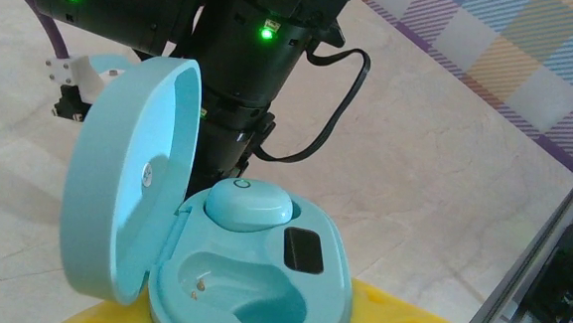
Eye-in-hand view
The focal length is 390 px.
depth reading for the earbud seen at (240, 205): 3.5 inches
the lid seen at (97, 257) camera depth: 2.3 inches
the charging case seen at (249, 306) z distance from camera: 2.9 inches
real length of the earbud seen at (240, 205): 0.8 inches
